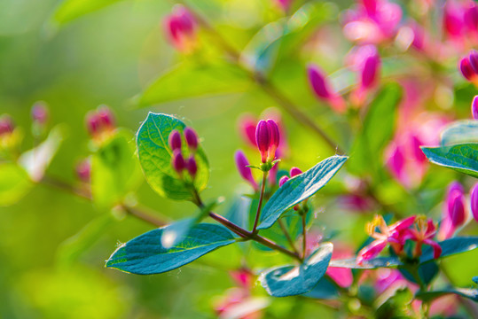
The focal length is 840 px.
### Report the longest visible dimension of the green stem segment near (260, 203). A rough figure will do.
15 mm

### How long is the unopened bud cluster near (181, 156) in reality? A rough figure will do.
13 mm

### If you measured the green leaf near (169, 258) with a tape, what would you get along its longest side? A rough figure will do.
32 mm

### Check the length of the honeysuckle flower near (384, 237). A rough figure will do.
18 mm

